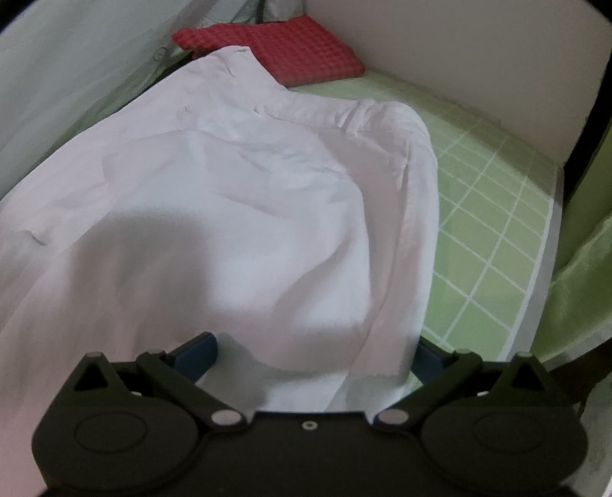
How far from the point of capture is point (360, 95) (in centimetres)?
33.3

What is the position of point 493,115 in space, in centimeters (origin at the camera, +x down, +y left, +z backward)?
(-21.2, -25.6, -30.3)

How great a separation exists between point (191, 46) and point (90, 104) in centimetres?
20.3

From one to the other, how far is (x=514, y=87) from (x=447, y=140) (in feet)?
0.490

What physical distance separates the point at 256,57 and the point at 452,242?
360 millimetres

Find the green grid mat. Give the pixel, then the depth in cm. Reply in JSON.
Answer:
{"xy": [493, 229], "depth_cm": 20.9}

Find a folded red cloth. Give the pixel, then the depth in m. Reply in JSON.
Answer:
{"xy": [275, 50], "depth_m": 0.346}

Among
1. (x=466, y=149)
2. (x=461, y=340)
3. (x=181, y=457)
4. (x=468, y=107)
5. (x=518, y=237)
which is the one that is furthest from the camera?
(x=468, y=107)

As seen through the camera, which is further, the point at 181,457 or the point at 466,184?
the point at 466,184

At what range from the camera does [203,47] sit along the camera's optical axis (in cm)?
30.3

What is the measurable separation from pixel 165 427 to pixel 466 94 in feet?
1.534

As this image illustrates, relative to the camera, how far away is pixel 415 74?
36.0 cm

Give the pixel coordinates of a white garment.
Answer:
(237, 199)

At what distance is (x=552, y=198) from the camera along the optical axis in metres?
0.239

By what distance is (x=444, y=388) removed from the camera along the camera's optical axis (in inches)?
2.58

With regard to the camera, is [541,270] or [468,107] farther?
[468,107]

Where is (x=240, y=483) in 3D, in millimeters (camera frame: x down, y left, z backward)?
(37, 12, -37)

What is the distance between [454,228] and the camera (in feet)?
0.683

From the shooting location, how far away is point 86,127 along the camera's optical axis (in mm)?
346

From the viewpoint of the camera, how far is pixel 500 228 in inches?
8.27
